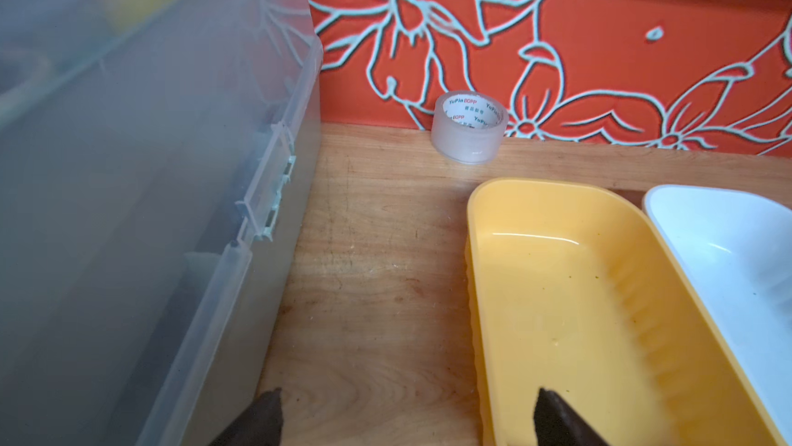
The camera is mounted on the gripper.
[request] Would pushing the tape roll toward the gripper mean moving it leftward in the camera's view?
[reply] Yes.
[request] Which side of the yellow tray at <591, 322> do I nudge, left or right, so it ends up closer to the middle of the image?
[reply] Right.
